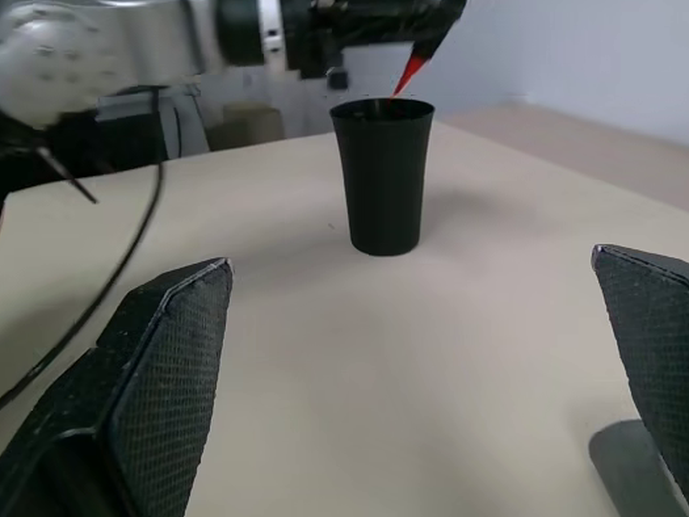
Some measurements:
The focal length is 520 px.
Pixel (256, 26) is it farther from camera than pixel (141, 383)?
yes
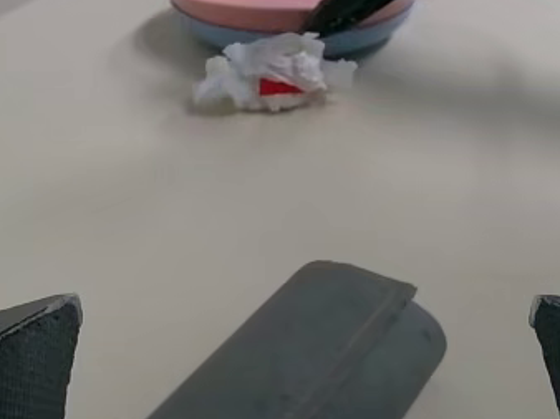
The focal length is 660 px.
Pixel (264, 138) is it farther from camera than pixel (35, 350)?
yes
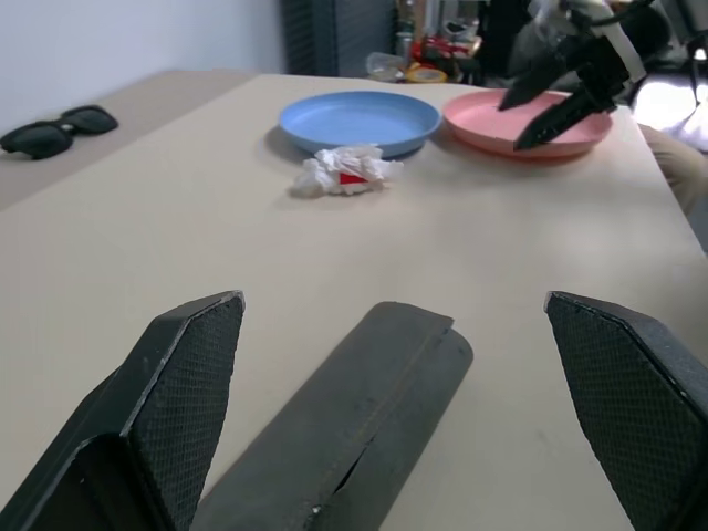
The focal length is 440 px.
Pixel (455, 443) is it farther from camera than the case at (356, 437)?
yes
